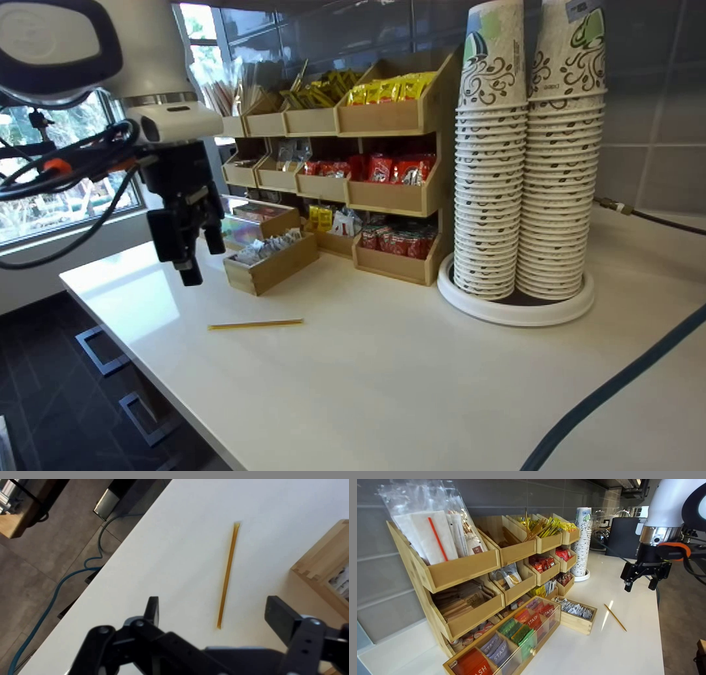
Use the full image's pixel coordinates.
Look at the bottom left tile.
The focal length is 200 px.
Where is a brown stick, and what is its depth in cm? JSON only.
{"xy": [228, 575], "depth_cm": 29.4}
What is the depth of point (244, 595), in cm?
30.4
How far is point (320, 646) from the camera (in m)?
0.088
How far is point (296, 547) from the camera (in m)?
0.279
